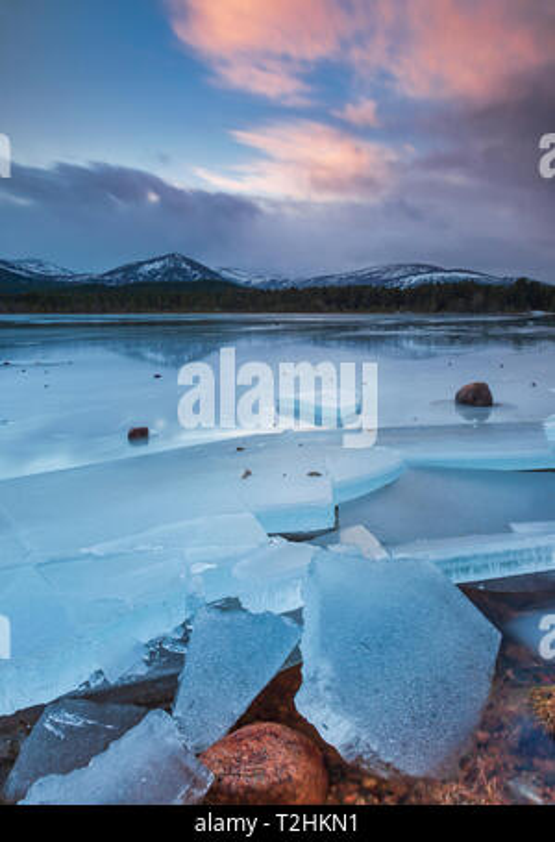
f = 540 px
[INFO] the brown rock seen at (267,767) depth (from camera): 1132 mm
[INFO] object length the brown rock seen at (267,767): 260 mm
